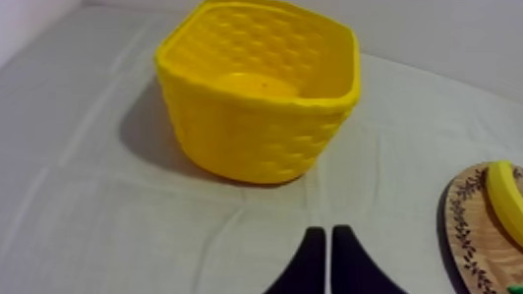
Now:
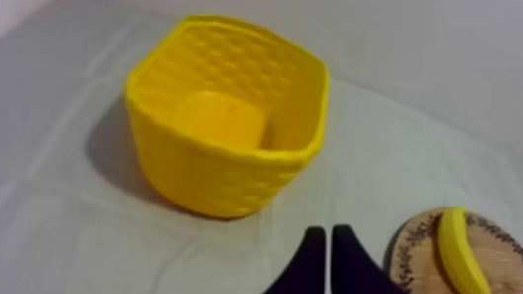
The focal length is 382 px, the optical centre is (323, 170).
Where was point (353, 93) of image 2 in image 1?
[381, 66]
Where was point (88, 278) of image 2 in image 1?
[129, 255]
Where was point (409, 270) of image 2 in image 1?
[464, 223]
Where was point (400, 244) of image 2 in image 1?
[451, 198]
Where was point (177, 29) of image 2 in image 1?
[200, 9]
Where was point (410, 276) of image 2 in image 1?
[466, 229]
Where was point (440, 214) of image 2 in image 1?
[486, 169]
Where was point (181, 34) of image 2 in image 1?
[205, 14]
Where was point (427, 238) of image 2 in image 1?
[476, 192]
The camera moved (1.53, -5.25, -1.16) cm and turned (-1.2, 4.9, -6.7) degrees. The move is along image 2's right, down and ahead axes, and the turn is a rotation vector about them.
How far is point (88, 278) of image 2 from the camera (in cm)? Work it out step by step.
Match in image 1: (129, 255)
Lens distortion: too large to triangulate
Depth by eye: about 28.7 cm
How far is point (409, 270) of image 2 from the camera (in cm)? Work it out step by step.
Match in image 1: (464, 223)
Lens distortion: too large to triangulate
Depth by eye: about 43.4 cm
